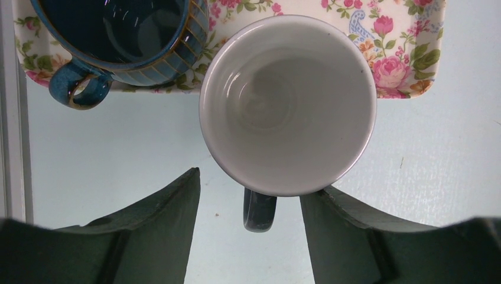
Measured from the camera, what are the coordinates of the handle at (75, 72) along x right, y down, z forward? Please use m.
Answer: (-0.093, -0.037, 0.132)
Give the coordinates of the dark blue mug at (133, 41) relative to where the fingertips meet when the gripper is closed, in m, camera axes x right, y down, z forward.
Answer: (-0.084, -0.092, 0.033)
